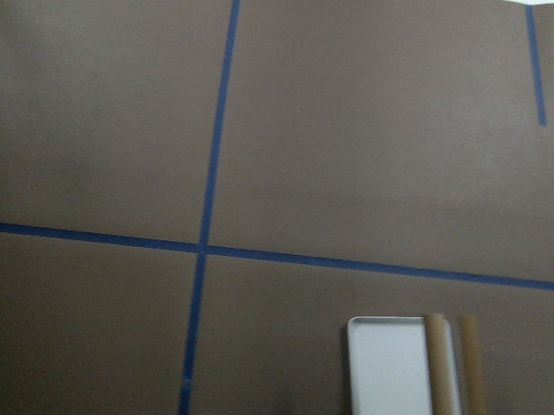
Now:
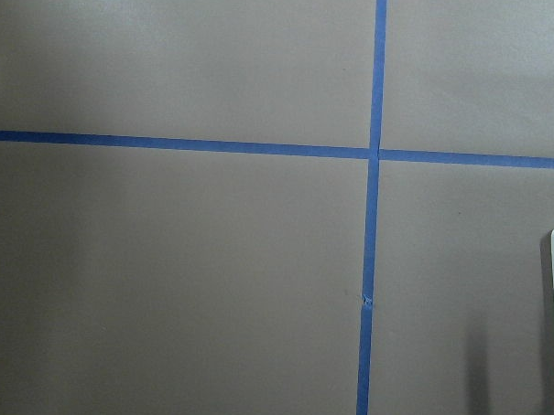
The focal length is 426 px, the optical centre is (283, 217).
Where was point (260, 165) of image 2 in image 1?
[100, 255]
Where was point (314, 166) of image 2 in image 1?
[149, 258]
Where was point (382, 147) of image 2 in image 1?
[209, 244]
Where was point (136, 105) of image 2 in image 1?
out of view
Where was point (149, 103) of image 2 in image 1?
[7, 197]
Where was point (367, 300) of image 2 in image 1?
[187, 381]
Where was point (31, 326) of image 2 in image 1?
out of view
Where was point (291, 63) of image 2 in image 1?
[139, 171]
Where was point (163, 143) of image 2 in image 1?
[13, 232]
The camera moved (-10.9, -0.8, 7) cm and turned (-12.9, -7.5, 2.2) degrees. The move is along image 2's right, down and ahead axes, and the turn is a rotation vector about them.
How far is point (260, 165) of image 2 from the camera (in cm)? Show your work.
Match in image 1: (100, 255)
Lens distortion: small
With the camera's turn undone = (100, 255) rotated by (12.9, 7.5, -2.2) degrees = (162, 165)
Shift in x = 162 - 260 = -98 px
Pixels from centre = 162 - 283 = -121 px
Depth = (focal length × move right - pixels from centre × move ahead) / shift = (426 × (-10.9) - (-121) × 7) / (-98) = (-4643.4 - (-847)) / (-98) = -3796.4 / (-98) = 38.7 cm
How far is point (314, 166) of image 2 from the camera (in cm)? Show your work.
Match in image 1: (149, 258)
Lens distortion: small
With the camera's turn undone = (149, 258) rotated by (12.9, 7.5, -2.2) degrees = (208, 166)
Shift in x = 208 - 314 = -106 px
Pixels from centre = 208 - 283 = -75 px
Depth = (focal length × move right - pixels from centre × move ahead) / shift = (426 × (-10.9) - (-75) × 7) / (-106) = (-4643.4 - (-525)) / (-106) = -4118.4 / (-106) = 38.9 cm
